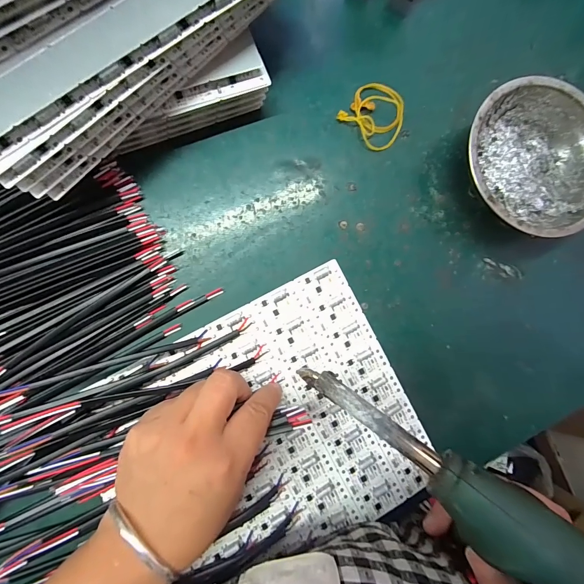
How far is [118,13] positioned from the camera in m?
0.18

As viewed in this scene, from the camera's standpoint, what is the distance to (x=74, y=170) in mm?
205

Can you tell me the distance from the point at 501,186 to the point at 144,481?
1.121ft

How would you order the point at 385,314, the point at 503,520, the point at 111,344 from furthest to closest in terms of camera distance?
the point at 385,314 > the point at 111,344 > the point at 503,520

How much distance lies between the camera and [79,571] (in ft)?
0.61

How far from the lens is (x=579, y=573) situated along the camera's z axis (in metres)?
0.15

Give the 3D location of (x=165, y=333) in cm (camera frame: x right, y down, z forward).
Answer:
(-9.8, 3.2, 25.2)

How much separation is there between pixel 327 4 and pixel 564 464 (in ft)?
3.92

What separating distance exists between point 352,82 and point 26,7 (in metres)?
0.22

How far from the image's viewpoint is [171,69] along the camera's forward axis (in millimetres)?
201

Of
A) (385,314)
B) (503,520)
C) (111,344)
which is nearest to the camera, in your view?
(503,520)

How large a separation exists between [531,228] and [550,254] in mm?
67

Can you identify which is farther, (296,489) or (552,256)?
(552,256)

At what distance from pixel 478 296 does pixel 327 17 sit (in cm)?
28.4

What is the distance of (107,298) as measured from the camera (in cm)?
24.3

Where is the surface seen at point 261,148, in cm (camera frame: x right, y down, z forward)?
(-2.5, -12.0, 26.5)

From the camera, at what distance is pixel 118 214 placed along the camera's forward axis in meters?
0.25

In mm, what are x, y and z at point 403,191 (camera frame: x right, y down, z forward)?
(98, -89, 279)

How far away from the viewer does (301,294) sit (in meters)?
0.27

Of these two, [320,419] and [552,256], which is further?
[552,256]

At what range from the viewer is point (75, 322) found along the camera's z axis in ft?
0.79

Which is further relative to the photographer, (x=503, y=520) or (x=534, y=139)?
(x=534, y=139)

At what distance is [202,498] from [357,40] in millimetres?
371
